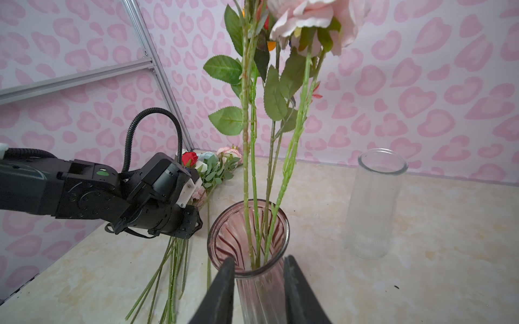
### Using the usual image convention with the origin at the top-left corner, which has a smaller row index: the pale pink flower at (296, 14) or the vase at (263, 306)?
The pale pink flower

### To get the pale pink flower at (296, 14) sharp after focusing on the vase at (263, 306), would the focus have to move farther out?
No

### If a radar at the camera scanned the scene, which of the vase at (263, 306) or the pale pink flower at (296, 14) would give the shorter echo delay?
The pale pink flower

